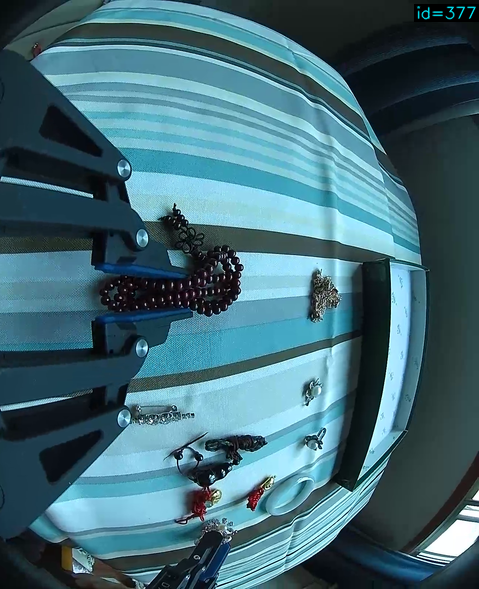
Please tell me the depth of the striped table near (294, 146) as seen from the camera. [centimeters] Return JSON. {"answer_cm": 18.0}
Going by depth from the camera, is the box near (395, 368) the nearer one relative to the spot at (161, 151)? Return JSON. {"answer": false}
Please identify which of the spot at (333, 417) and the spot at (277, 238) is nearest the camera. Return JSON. {"answer": "spot at (277, 238)"}
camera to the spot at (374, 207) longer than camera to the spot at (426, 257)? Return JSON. {"answer": false}
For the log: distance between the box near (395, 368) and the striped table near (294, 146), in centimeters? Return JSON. {"answer_cm": 35.8}
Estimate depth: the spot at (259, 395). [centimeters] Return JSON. {"answer_cm": 16.2}
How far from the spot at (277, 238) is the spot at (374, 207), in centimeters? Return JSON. {"answer_cm": 19.7}
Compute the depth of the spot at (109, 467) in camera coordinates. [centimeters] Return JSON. {"answer_cm": 10.1}
